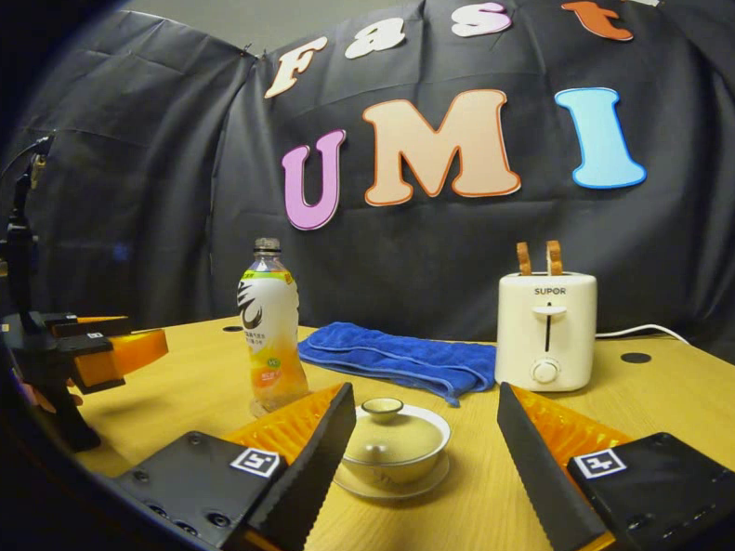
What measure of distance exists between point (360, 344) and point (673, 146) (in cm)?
85.1

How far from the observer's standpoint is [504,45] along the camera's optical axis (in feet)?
1.833

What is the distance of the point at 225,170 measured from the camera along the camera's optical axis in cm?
104.8

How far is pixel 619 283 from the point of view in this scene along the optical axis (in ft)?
1.547

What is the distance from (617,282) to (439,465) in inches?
22.78

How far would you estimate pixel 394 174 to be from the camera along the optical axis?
71.9 cm

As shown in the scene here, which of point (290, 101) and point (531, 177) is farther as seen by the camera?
point (290, 101)

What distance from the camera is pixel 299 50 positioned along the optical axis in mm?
987

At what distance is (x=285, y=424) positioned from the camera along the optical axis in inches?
4.26

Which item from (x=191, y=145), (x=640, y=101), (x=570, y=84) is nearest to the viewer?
(x=640, y=101)

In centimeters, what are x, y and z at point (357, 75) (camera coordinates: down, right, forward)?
(-74.4, -7.7, 79.3)

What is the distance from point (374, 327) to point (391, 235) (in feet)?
0.967

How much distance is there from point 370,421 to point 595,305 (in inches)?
12.20

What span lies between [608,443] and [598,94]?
85.3 centimetres

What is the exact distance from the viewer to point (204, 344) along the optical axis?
605 mm

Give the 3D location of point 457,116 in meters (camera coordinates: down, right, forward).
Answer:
(-0.461, 0.211, 0.638)

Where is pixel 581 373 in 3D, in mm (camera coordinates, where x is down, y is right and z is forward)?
(151, 264, 294)

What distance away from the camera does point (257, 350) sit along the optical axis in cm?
30.8

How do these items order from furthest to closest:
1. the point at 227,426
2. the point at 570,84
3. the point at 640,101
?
the point at 570,84 → the point at 640,101 → the point at 227,426

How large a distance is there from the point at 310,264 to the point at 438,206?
1.448 feet

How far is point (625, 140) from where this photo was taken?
0.430 metres

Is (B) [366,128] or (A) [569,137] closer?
(A) [569,137]

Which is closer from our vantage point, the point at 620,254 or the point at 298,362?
the point at 298,362
